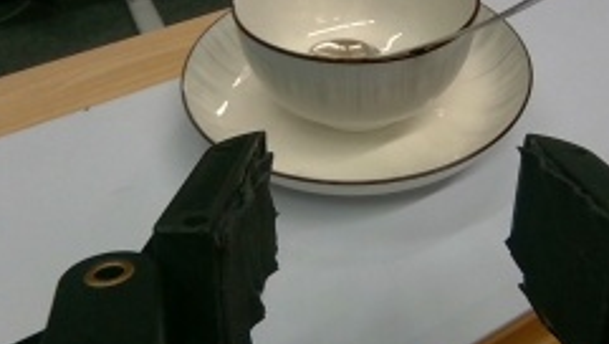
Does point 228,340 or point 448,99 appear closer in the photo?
point 228,340

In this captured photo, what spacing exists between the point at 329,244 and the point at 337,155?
0.05 metres

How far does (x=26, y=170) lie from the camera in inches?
11.76

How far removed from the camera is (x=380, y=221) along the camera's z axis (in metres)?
0.25

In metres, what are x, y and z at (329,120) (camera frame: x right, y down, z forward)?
(0.012, -0.024, 0.250)

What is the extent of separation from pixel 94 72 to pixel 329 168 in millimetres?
208

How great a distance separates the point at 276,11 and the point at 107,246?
0.470 feet

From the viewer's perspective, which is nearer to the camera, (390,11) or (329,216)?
(329,216)

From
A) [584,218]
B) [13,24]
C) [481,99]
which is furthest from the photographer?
[13,24]

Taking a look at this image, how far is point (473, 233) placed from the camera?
243 millimetres

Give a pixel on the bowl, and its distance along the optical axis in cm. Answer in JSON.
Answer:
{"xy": [357, 29], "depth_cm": 30.6}

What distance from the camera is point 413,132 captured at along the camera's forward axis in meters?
0.28

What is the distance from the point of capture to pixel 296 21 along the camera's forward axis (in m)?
0.30

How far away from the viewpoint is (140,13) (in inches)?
62.68

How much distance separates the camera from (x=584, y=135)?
27.8 centimetres

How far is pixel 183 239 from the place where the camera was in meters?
0.07

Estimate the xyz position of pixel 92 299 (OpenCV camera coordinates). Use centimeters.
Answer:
(-2.5, 1.5, 6.8)

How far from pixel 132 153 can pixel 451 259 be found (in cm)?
17.5

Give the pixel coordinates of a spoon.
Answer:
[516, 3]
